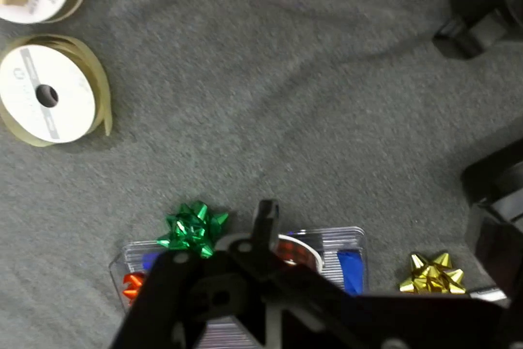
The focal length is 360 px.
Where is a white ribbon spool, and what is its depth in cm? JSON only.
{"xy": [73, 97], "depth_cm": 30.3}
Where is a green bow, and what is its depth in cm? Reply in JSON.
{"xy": [193, 229], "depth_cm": 33.8}
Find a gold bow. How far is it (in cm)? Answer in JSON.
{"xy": [432, 276], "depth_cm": 35.5}
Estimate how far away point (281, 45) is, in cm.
29.9
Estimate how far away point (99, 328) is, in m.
0.43
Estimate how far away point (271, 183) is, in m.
0.35
